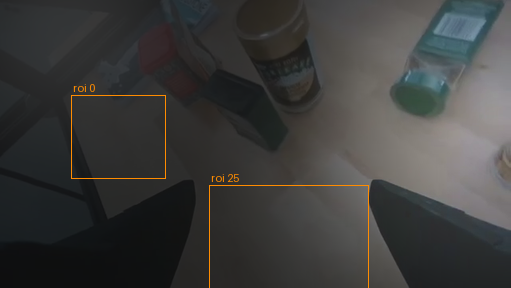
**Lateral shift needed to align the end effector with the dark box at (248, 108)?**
Left: 1.7 centimetres.

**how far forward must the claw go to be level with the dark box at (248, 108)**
Approximately 11.4 centimetres.

